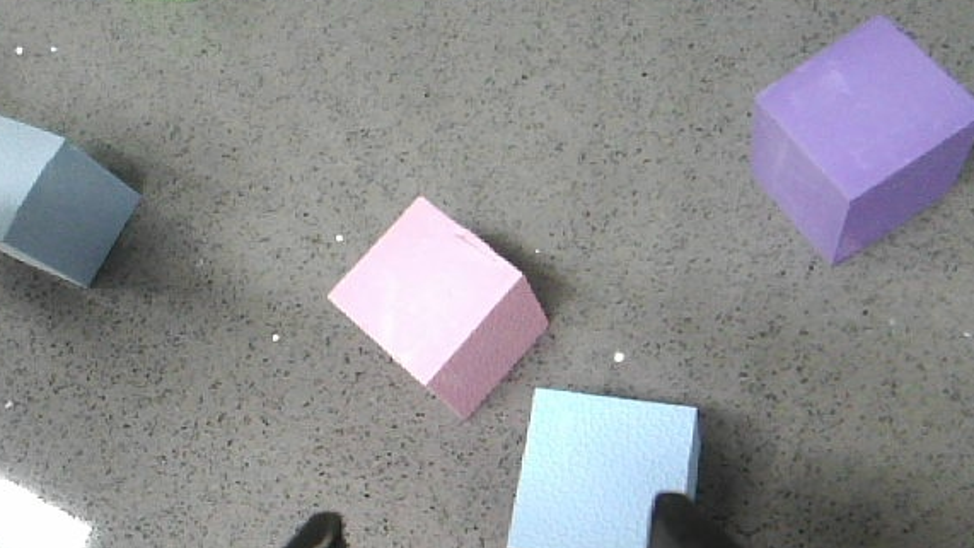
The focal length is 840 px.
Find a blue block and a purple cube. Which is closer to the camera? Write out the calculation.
Blue block: at (29, 193), depth: about 41.4 cm
Purple cube: at (863, 135), depth: about 31.9 cm
Comparison: 31.9 < 41.4
Closer to the camera: purple cube
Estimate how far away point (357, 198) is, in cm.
44.0
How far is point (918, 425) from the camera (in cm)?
33.6
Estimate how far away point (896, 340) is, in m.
0.349
